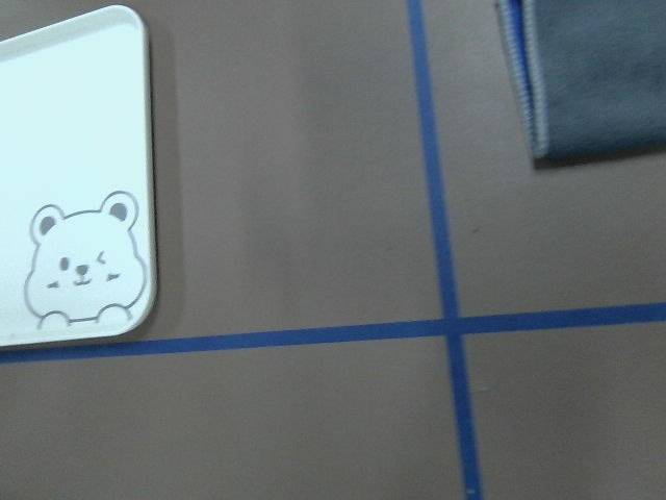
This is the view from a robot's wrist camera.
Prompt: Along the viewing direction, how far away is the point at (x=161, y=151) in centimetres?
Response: 37.5 cm.

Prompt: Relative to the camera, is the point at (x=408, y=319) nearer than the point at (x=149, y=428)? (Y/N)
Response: Y.

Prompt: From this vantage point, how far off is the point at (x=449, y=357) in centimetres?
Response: 28.1 cm.

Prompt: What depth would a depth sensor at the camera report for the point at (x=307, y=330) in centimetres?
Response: 31.3 cm.

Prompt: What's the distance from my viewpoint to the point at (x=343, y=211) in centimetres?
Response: 31.6 cm.

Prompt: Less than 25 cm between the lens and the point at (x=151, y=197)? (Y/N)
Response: N.

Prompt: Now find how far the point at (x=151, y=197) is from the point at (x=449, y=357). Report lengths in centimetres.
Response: 24.9 cm.

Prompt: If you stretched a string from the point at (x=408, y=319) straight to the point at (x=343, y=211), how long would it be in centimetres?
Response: 8.1 cm.

